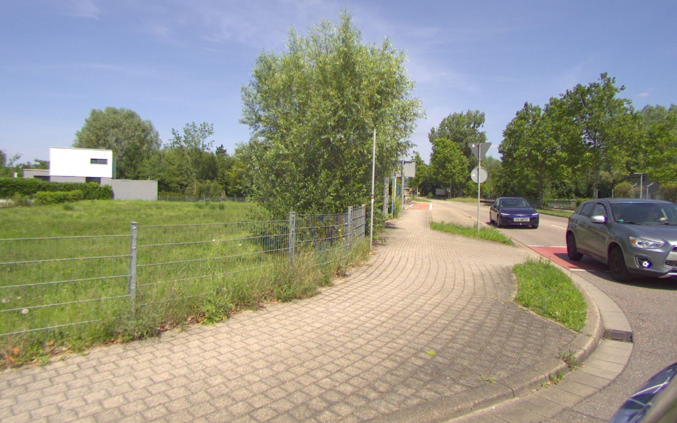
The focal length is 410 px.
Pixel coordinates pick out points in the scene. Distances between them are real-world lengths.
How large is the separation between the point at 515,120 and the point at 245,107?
45.5 metres

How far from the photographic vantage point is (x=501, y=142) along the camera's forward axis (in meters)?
51.5

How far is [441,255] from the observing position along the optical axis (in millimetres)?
9924

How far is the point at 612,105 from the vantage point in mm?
37481

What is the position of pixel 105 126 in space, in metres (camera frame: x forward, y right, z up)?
(71.71, -42.46, 14.83)

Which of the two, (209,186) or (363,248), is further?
(209,186)

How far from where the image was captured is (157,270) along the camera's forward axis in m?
9.63

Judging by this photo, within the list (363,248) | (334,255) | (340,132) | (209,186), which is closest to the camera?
(334,255)

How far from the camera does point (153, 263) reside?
1142cm

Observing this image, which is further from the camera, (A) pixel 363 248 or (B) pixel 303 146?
(B) pixel 303 146

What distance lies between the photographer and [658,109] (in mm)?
60053

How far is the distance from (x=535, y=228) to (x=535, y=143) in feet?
111

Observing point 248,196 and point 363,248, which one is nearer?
point 363,248

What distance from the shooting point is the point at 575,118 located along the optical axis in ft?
134

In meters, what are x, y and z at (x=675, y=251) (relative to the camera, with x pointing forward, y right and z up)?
(8.31, 6.37, -0.72)

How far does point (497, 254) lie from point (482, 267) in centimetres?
286

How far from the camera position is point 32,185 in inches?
1884

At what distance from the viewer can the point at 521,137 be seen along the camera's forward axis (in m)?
53.6

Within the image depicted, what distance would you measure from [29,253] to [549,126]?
50.5 metres

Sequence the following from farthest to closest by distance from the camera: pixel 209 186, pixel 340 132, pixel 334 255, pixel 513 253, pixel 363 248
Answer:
pixel 209 186, pixel 513 253, pixel 340 132, pixel 363 248, pixel 334 255

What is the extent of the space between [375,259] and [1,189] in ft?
182

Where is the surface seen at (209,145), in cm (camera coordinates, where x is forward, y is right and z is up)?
(7215, -2318, 1140)

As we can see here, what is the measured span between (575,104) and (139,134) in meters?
68.3
